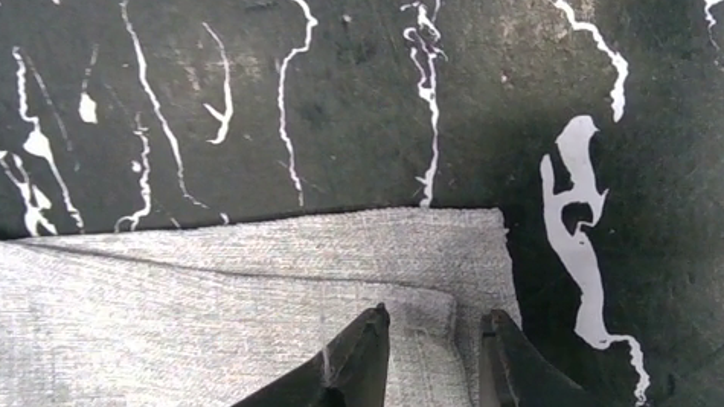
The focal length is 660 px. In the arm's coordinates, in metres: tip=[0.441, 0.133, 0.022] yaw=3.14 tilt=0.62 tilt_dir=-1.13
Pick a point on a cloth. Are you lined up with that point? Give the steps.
Cloth: at (104, 334)
Spot straight below the gripper: (439, 310)
Error right in the image ≈ -0.101 m
Error up in the image ≈ -0.020 m
Image right, in the arm's axes = (cos(yaw), sin(yaw)) = (cos(3.14), sin(3.14)) = (-1.000, 0.002)
Image up, in the arm's axes = (-sin(yaw), cos(yaw)) = (-0.002, -1.000)
Move = error right · image right + error up · image up = -0.101 · (-1.000, 0.002) + (-0.020) · (-0.002, -1.000) = (0.101, 0.020) m
New position = tip + move = (0.441, 0.133) + (0.101, 0.020) = (0.542, 0.153) m
Length of the move = √(0.101² + 0.020²) = 0.103 m
Lined up (within 0.02 m)? 0.103 ≥ 0.02, so no
